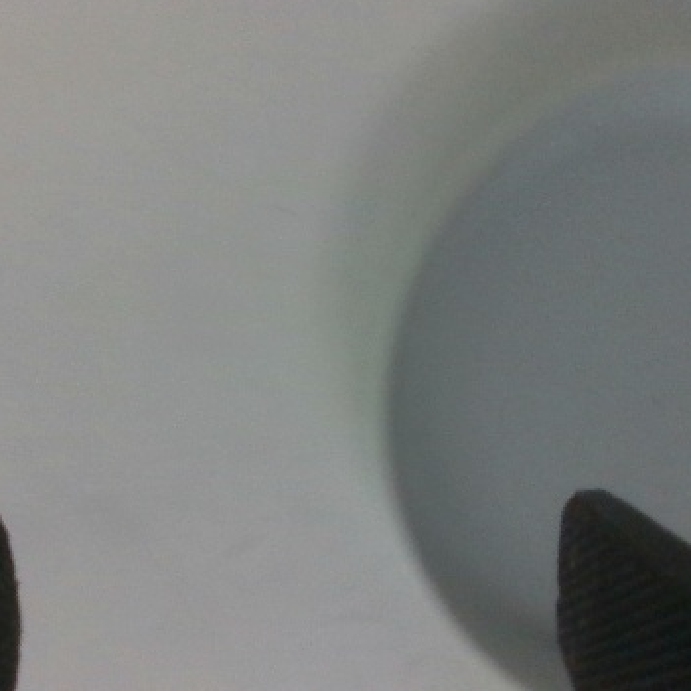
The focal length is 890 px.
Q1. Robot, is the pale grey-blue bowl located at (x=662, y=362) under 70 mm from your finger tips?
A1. no

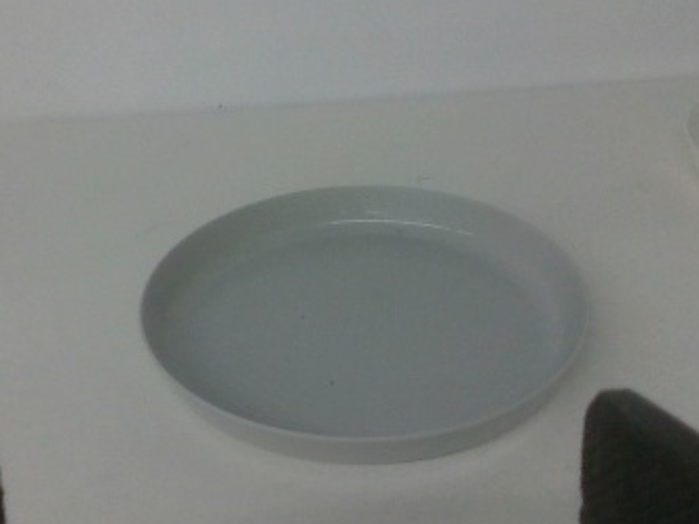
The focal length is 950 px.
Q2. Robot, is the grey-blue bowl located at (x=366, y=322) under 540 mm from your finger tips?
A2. yes

